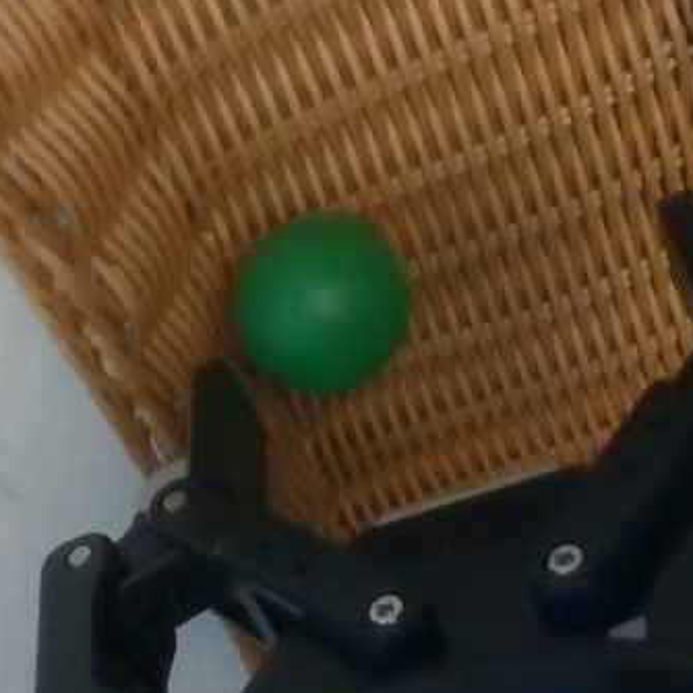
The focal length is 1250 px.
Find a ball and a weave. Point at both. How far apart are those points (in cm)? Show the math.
Ball: at (321, 303), depth ≈ 30.9 cm
Weave: at (538, 145), depth ≈ 32.1 cm
Gap across the image ≈ 6.9 cm
Depth gap = 32.1 − 30.9 = 1.2 cm
Total distance = √(gap across the image² + depth gap²) = √(6.9² + 1.2²) = 7.0 cm
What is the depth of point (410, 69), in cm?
30.7
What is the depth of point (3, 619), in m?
0.413
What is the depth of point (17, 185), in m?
0.272
